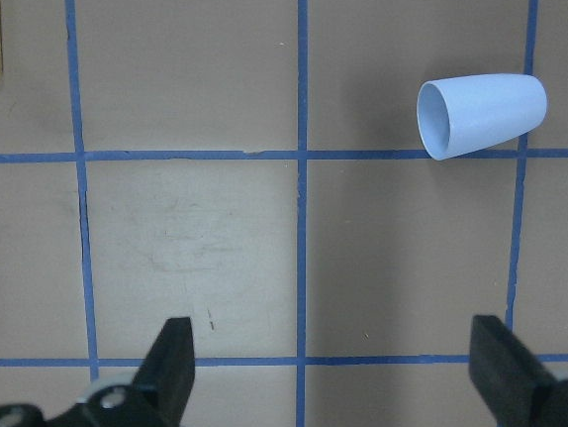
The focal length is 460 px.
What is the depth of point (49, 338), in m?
0.52
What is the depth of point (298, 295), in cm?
52.0
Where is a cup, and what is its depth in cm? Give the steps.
Location: (473, 113)
Endpoints: (473, 75), (490, 145)
Size in the image = sqrt((490 - 473)^2 + (145 - 75)^2) = 72 px
Actual size ≈ 7.0 cm
Distance = focal length * actual size / size in the image = 460 * 7.0 / 72 = 44.7 cm
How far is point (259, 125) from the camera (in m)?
0.49
